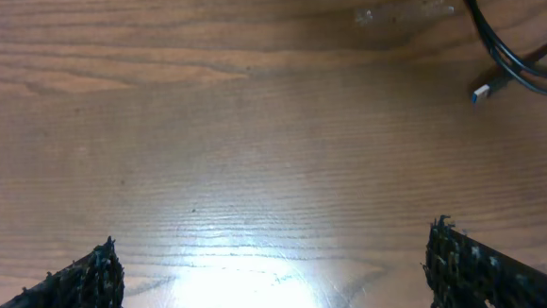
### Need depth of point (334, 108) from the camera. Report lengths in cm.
26.9 centimetres, roughly.

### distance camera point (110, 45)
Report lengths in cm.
Estimated at 27.4 centimetres.

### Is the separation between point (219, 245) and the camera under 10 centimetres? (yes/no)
No

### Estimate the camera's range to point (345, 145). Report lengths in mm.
Roughly 270 millimetres.

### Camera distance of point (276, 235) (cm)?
About 27.6 centimetres.

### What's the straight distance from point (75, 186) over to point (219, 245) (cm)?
14.6 centimetres

